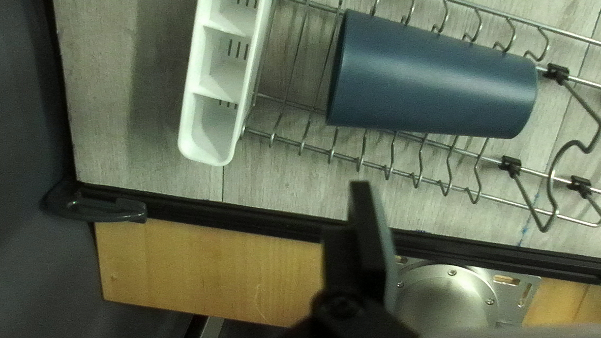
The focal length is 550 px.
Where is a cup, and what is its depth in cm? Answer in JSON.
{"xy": [438, 80], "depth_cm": 39.9}
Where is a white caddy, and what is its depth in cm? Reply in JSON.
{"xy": [260, 34], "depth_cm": 40.6}
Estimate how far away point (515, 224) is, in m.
0.54
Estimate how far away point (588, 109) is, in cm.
47.4
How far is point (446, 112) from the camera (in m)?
0.41
